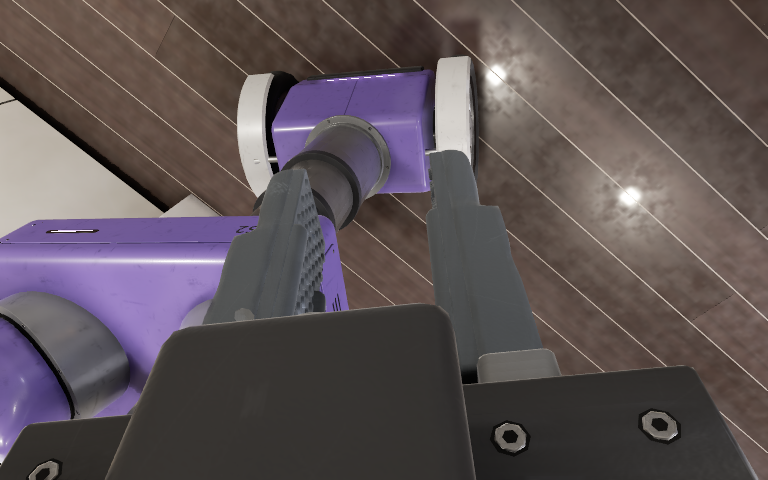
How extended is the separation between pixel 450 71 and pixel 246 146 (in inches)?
19.39

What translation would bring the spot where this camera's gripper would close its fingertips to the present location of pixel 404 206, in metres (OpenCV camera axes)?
(0.065, -0.090, 1.469)

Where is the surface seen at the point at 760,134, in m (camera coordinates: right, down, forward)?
(0.925, -0.259, 1.327)

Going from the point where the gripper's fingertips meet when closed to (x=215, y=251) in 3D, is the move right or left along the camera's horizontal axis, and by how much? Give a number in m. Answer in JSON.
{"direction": "left", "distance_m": 0.151}

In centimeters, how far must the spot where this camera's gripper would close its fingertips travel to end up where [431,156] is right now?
2.3

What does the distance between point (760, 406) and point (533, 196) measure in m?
0.99

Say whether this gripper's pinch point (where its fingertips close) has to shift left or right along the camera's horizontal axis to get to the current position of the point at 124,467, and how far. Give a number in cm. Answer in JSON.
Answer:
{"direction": "left", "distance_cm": 1.9}

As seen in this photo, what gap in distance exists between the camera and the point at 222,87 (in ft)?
5.18

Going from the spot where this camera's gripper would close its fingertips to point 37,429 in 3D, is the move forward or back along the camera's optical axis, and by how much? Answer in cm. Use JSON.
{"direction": "back", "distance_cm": 8.0}

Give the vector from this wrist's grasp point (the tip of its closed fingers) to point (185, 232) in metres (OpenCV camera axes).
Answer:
(-0.194, 0.004, 0.377)

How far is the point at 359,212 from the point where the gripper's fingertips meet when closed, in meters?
1.52

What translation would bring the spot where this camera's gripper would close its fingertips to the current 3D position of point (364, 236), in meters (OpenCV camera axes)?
(-0.059, 0.000, 1.547)

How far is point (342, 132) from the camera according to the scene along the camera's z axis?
3.615 feet

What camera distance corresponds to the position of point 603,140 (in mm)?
1414

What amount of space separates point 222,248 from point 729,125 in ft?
4.39

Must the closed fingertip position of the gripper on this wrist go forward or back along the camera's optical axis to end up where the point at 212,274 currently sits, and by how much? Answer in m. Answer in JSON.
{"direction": "forward", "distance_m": 0.335}

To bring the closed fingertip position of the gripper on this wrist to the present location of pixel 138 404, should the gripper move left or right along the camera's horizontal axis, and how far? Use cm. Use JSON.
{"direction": "left", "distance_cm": 2.0}

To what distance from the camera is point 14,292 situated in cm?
56.2

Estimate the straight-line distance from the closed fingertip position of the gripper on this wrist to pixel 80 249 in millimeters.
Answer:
478

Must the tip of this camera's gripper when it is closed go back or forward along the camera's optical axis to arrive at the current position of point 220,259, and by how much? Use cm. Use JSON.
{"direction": "forward", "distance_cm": 33.1}
